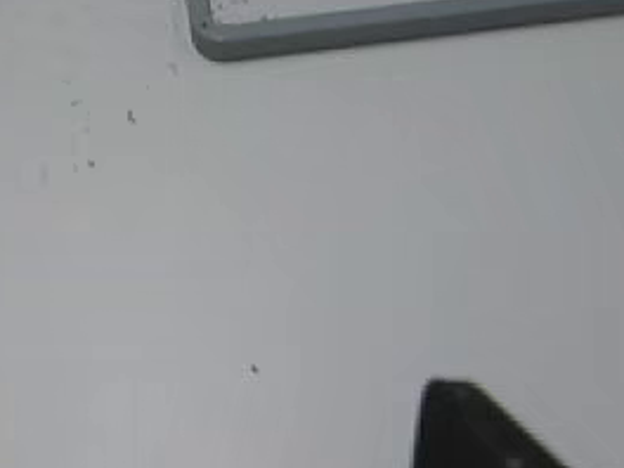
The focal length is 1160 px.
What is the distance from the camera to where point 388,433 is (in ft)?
1.113

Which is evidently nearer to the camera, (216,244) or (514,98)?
(216,244)

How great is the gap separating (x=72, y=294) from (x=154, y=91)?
0.079m

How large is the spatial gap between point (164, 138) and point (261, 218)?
44mm

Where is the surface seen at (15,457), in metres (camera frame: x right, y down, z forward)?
(-0.084, 0.064, 0.328)

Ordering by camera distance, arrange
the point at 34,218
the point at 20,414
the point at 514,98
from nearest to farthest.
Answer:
the point at 20,414 < the point at 34,218 < the point at 514,98

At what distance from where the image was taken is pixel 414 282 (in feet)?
1.187

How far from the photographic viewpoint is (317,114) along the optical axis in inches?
15.30

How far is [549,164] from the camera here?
38.4 cm

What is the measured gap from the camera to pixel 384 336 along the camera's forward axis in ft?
1.158

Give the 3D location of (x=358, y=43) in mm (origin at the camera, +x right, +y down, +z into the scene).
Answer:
(16, -66, 404)

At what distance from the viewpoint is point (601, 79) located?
402 mm

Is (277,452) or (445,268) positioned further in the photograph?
(445,268)

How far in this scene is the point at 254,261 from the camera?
361 millimetres

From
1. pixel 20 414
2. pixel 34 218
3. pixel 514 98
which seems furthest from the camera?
pixel 514 98

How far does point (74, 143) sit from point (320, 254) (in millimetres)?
89

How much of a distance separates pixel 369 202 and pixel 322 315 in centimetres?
4.3

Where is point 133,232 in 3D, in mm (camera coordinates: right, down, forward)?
(-56, 0, 363)

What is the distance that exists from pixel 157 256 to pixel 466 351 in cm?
9.7

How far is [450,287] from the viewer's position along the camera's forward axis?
1.186 feet

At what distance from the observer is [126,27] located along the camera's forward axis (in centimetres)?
39.9

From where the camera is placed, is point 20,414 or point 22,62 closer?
point 20,414
